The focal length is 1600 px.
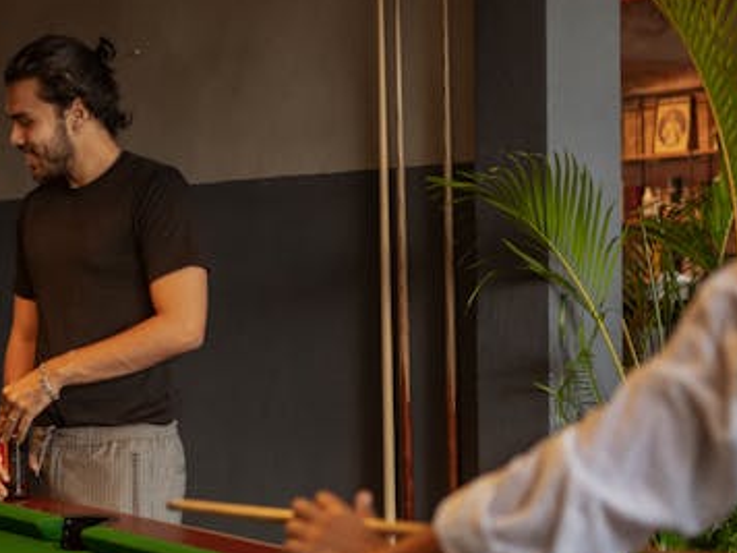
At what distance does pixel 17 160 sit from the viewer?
6376 millimetres

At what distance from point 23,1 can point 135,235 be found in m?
3.53

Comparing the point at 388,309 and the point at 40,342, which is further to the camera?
the point at 388,309

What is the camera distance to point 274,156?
5.05 meters

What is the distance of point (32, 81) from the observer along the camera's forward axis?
3.10 m

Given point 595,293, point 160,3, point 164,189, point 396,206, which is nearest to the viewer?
point 164,189

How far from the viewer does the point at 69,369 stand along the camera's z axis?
298cm

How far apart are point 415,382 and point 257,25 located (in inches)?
53.2

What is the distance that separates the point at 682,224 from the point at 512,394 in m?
0.62

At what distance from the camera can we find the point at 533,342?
396 centimetres

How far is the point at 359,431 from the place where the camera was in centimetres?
475

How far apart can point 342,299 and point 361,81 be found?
65 centimetres

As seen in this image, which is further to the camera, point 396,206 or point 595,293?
point 396,206

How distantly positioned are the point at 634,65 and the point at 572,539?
846cm

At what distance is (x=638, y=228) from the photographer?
3894mm

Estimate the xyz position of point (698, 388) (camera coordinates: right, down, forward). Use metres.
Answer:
(0.24, 0.08, 1.19)

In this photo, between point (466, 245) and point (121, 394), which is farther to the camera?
point (466, 245)

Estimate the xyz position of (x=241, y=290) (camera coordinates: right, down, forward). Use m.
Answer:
(-0.41, 0.05, 5.19)

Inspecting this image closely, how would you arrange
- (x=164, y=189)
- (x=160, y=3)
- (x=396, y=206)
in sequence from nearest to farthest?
(x=164, y=189), (x=396, y=206), (x=160, y=3)

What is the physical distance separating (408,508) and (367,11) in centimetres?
143

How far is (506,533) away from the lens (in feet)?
4.13

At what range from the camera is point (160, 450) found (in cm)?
316

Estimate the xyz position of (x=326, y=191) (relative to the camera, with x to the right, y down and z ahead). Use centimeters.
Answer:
(-13, -26, 483)
